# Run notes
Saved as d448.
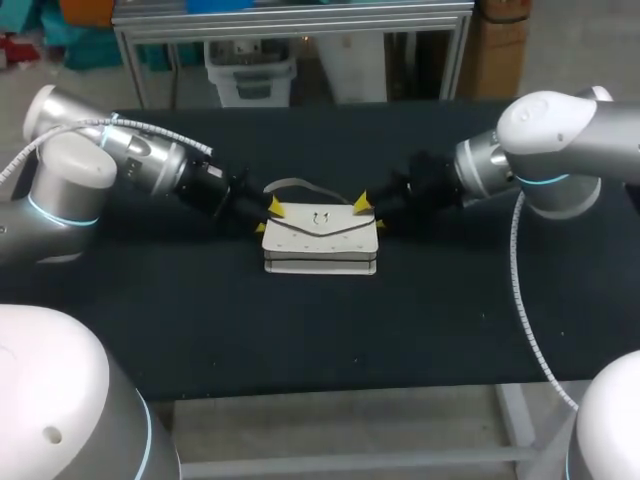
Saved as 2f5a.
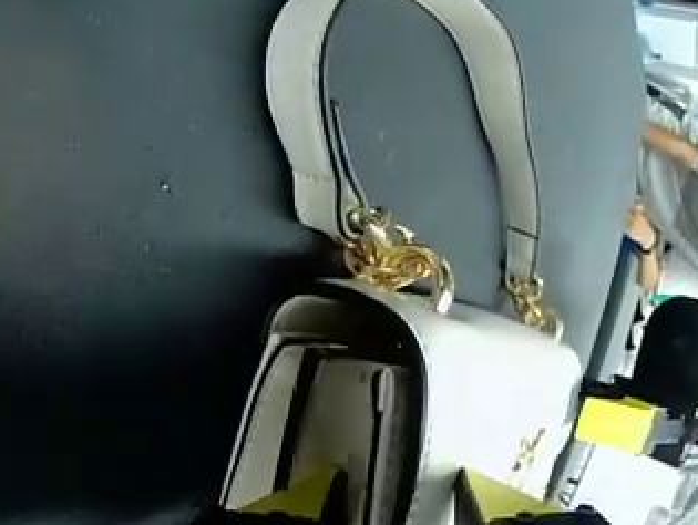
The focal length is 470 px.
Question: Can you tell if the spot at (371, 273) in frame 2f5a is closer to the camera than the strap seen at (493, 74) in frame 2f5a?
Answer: Yep.

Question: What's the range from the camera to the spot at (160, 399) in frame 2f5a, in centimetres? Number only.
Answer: 9.2

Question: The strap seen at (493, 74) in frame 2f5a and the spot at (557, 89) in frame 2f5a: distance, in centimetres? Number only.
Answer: 11.5

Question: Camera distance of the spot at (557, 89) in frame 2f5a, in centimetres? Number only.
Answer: 24.2

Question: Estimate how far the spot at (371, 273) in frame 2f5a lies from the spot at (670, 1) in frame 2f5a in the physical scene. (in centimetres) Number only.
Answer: 417.4

